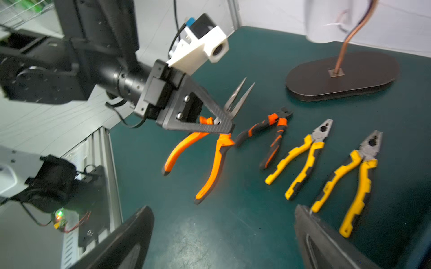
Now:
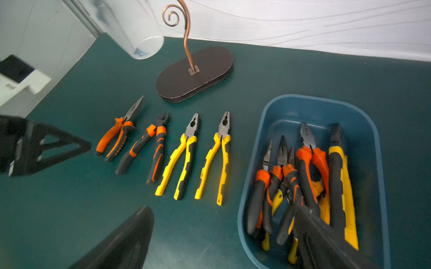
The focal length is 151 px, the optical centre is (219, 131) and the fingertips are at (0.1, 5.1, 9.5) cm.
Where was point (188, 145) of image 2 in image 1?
[313, 149]
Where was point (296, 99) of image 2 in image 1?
out of view
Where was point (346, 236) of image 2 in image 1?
out of view
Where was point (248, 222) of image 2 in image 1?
out of view
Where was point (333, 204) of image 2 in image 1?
out of view
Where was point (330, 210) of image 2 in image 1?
out of view
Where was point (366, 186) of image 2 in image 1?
out of view
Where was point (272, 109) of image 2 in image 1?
out of view
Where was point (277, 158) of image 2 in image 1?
out of view
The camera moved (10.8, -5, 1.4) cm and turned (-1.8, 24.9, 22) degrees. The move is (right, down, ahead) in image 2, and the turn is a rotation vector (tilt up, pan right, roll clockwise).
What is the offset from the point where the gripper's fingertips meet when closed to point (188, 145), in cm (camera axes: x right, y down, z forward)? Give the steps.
Match in image 1: (313, 149)
Lens distortion: small
With the camera's turn undone = (313, 149) rotated by (1.8, -24.9, -22) degrees = (238, 122)
Disparity in x = 238 - 188 = 50 px
Pixels from centre = 238 - 219 = 19 px
Depth = (focal length × move right - pixels from centre × move ahead) / disparity = (151 × 10.8 - 19 × 1.4) / 50 = (1630.8 - 26.6) / 50 = 1604.2 / 50 = 32.1 cm
Right of the camera ≈ -6.5 cm
Down from the camera ≈ 2.8 cm
From the fingertips = (right, down, depth) - fingertips = (-6.5, 2.8, 32.1) - (0.1, 5.1, 9.5) = (-6.6, -2.3, 22.6) cm
Would the fingertips close on that exact spot? no
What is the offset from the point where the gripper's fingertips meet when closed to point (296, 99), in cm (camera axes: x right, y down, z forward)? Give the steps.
Match in image 1: out of view, so can't triangulate
Depth by eye ≈ 28.0 cm
Right of the camera ≈ 14.3 cm
Down from the camera ≈ -5.6 cm
From the fingertips = (right, down, depth) - fingertips = (14.3, -5.6, 28.0) - (0.1, 5.1, 9.5) = (14.2, -10.7, 18.5) cm
Would the fingertips close on that exact spot? no
